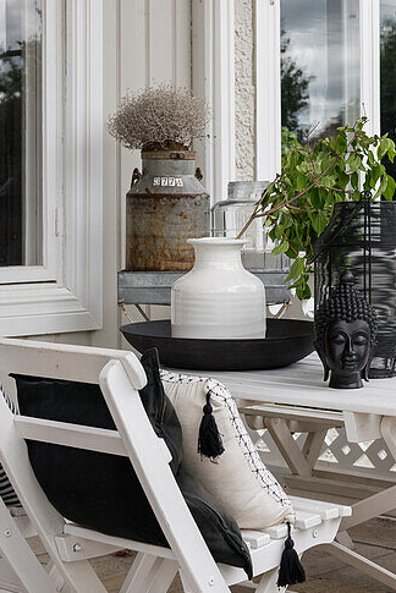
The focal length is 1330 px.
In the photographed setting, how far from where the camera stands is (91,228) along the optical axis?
4.79m

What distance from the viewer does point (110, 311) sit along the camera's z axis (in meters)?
4.87

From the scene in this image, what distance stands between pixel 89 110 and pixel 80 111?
0.04 m

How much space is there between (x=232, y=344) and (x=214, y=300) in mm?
123

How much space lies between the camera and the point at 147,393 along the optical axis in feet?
8.10

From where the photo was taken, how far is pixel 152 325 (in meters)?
3.70

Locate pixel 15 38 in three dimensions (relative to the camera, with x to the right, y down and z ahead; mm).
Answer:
(-637, -895, 4574)

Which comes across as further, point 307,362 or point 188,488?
point 307,362

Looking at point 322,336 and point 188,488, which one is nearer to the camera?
point 188,488

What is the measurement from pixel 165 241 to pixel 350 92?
2191 mm

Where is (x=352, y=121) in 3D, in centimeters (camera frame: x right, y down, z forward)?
(75, -85, 638)

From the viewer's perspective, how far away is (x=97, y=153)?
189 inches

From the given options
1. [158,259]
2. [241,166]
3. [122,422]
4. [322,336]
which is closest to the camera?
[122,422]

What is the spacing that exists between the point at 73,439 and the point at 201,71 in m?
2.83

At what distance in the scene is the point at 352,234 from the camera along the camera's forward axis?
10.3 feet

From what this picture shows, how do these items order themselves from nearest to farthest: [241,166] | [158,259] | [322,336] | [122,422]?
[122,422] → [322,336] → [158,259] → [241,166]

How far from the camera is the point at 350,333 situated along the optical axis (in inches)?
117

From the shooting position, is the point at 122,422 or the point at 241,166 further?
the point at 241,166

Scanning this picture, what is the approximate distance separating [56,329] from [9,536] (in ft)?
6.35

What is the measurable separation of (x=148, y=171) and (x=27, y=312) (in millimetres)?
634

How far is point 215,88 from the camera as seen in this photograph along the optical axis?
5.11 meters

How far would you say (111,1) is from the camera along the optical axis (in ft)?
15.8

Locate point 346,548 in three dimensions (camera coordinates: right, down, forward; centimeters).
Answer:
(40, 67, 361)
